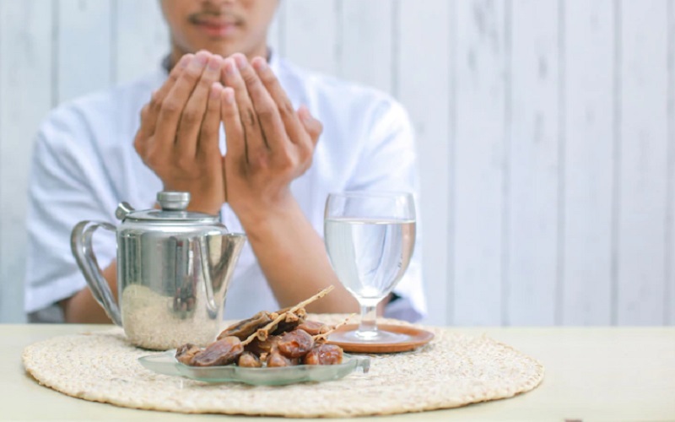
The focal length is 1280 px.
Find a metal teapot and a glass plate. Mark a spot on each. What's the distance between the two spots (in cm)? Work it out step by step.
Metal teapot: pixel (164, 271), depth ≈ 103.9 cm
Glass plate: pixel (255, 374), depth ≈ 87.1 cm
Offset in the image plane ≈ 10.5 cm
Depth offset = 103.9 - 87.1 = 16.8 cm
Distance = sqrt(offset in the image plane^2 + depth offset^2) = sqrt(10.5^2 + 16.8^2) = 19.8 cm
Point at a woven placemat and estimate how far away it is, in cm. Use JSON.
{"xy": [343, 397], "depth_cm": 85.2}
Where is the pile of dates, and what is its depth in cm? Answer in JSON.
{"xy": [268, 341], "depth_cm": 91.3}
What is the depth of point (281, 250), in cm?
152.0
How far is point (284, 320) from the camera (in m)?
0.933
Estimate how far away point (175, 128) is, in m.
1.420
